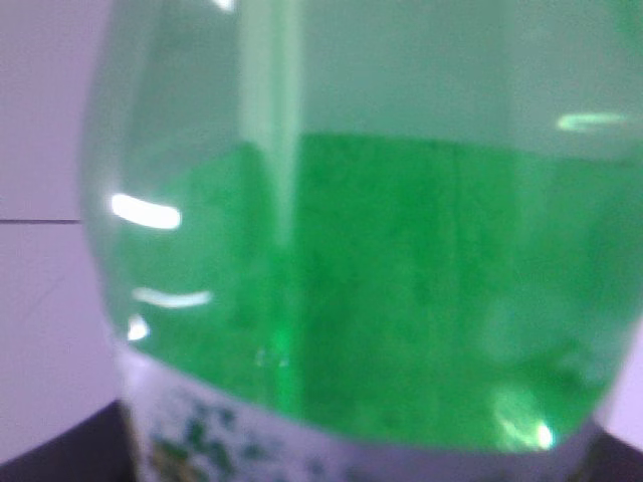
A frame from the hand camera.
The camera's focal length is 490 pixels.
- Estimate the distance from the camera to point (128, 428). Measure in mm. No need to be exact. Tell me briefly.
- 74 millimeters.
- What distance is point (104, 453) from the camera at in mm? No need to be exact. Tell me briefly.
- Roughly 67 millimeters.
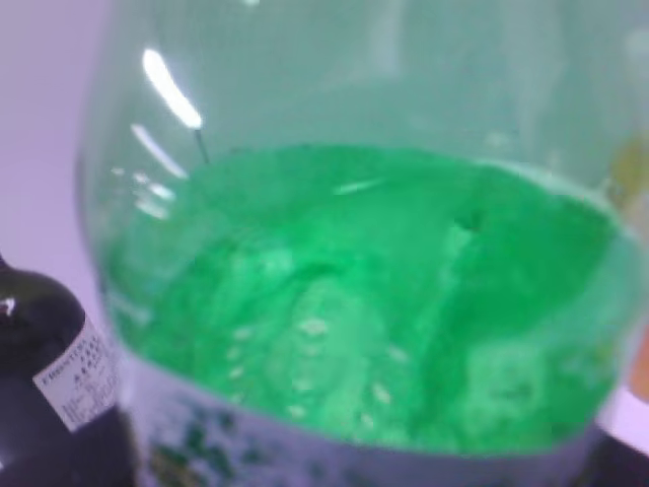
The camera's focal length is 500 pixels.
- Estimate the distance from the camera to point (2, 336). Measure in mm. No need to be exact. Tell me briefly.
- 187 millimeters.
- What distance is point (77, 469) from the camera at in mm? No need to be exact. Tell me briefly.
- Roughly 64 millimeters.
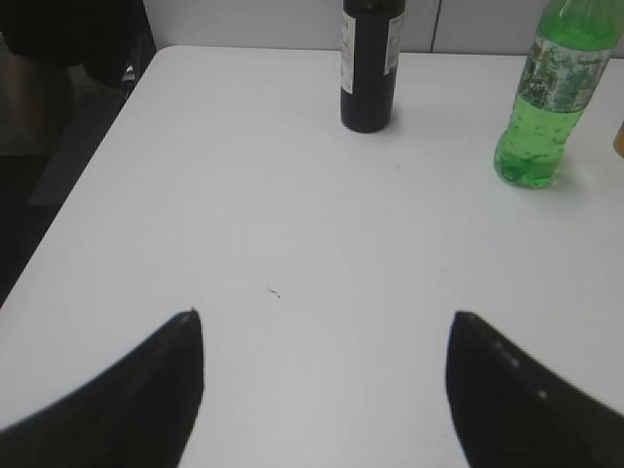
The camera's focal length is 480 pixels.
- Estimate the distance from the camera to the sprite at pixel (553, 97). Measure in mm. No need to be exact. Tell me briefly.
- 388 millimeters.
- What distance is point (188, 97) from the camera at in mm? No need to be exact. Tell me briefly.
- Roughly 563 millimeters.
